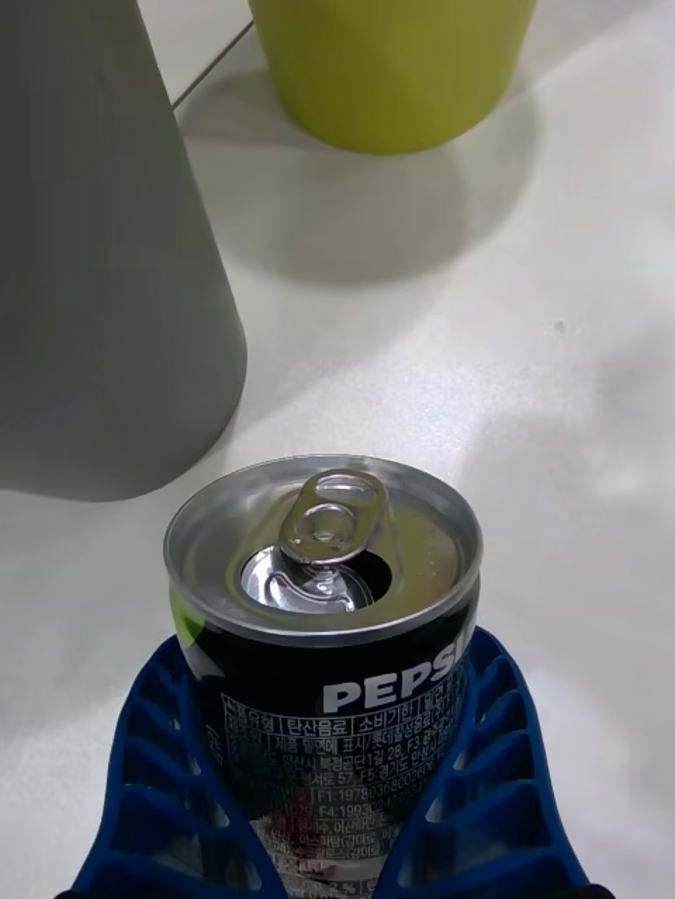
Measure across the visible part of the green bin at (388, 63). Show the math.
Real size ~ 14.2 cm
Edge pixels: (272, 77), (511, 77)
Apparent size = 511 - 272 = 239 px
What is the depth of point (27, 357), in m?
0.154
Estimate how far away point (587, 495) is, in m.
0.271
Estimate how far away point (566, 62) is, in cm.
34.2
